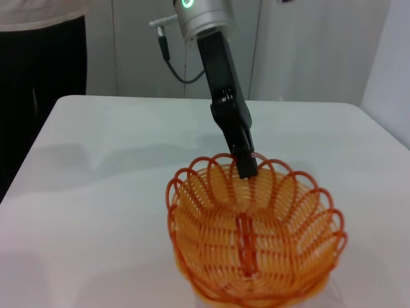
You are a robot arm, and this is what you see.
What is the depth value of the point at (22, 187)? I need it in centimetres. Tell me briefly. Looks like 47.5 cm.
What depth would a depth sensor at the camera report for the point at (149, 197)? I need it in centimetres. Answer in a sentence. Its depth is about 48.3 cm.
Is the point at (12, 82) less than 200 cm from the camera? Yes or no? yes
